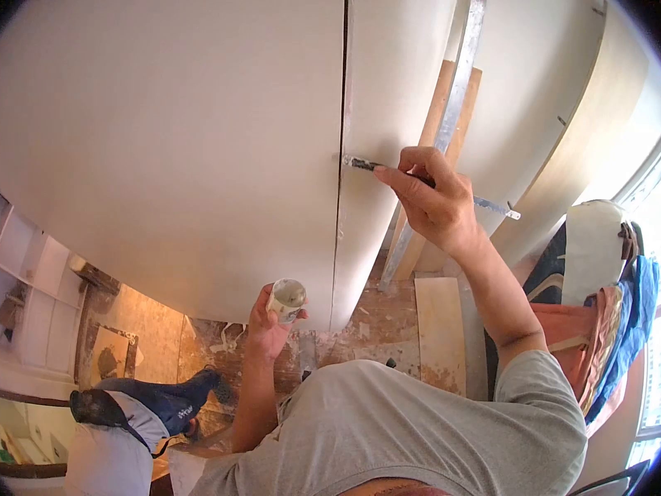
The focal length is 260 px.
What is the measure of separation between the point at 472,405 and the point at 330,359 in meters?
1.382

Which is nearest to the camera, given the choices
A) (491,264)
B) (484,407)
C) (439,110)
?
(484,407)

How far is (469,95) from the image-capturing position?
697mm

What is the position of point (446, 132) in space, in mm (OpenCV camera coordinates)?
(415, -413, 771)

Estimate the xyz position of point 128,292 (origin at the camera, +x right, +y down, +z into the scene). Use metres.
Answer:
(-1.684, 0.356, 1.610)

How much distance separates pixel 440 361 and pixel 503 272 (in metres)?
1.443

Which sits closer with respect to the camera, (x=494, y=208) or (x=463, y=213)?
(x=463, y=213)

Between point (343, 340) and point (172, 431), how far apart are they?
117.2 centimetres

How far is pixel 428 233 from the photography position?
28.7 cm

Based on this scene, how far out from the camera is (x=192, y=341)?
5.071 ft

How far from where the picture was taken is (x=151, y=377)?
4.450ft

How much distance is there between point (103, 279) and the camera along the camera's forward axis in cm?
149.4

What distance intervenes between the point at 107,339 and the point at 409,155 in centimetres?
244.8

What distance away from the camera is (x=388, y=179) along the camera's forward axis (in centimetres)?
27.4

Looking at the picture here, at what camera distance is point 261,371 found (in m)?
0.432

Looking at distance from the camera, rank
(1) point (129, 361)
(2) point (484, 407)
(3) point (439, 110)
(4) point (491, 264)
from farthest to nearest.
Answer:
1. (1) point (129, 361)
2. (3) point (439, 110)
3. (4) point (491, 264)
4. (2) point (484, 407)

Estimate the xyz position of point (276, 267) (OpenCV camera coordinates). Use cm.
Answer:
(-32.3, 11.5, 150.3)

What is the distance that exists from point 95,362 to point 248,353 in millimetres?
2118

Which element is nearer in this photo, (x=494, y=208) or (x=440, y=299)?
(x=494, y=208)

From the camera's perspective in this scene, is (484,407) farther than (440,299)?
No

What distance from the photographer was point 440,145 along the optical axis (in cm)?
83.3

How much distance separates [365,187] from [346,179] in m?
0.031

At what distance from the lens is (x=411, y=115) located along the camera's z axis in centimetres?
25.9
